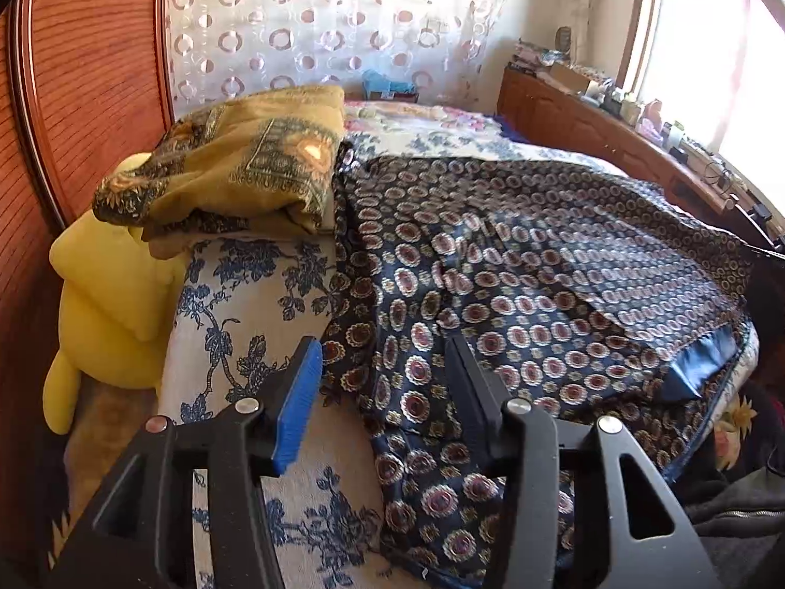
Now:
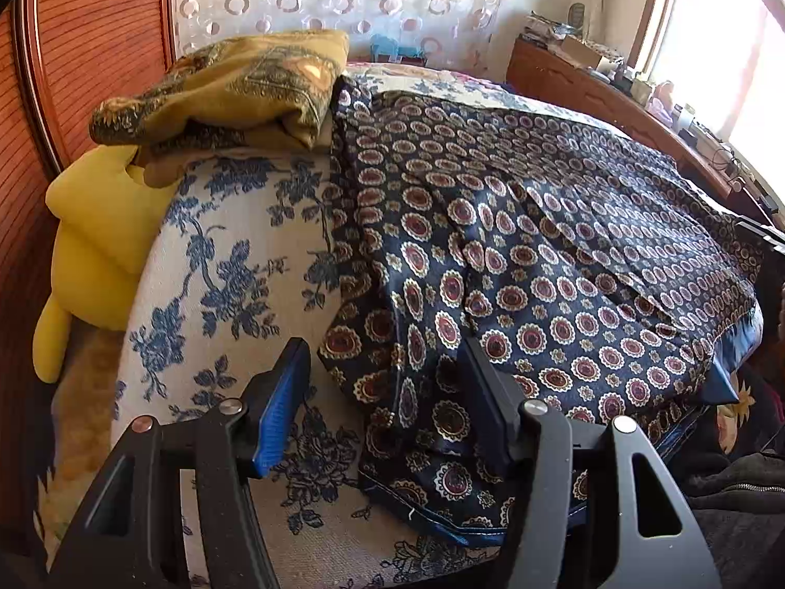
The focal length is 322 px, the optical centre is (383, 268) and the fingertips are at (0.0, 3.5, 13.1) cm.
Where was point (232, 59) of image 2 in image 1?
[231, 135]
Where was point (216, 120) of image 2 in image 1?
[221, 210]
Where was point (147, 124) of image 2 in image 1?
[151, 210]
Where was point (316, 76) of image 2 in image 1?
[316, 158]
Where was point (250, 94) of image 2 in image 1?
[253, 185]
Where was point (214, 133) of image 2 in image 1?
[219, 219]
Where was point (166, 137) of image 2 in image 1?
[171, 221]
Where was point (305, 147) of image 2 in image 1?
[310, 233]
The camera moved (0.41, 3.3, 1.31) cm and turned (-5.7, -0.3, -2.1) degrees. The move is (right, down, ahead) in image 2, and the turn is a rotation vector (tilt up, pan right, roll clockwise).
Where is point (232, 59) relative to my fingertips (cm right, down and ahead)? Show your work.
Match in image 1: (231, 135)
Lens distortion: too large to triangulate
Estimated depth ≈ 17.9 cm
Right of the camera ≈ -11.0 cm
Down from the camera ≈ -15.3 cm
From the fingertips = (right, down, depth) - fingertips = (-11.0, -15.3, 17.9) - (0.0, 3.5, 13.1) = (-11.0, -18.8, 4.8) cm
Between the fingers? no
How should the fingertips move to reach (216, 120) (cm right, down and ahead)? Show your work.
Match in image 1: (221, 210)
Lens distortion: too large to triangulate
Estimated depth ≈ 15.9 cm
Right of the camera ≈ -10.0 cm
Down from the camera ≈ -8.8 cm
From the fingertips = (right, down, depth) - fingertips = (-10.0, -8.8, 15.9) - (0.0, 3.5, 13.1) = (-10.0, -12.3, 2.8) cm
Between the fingers? no
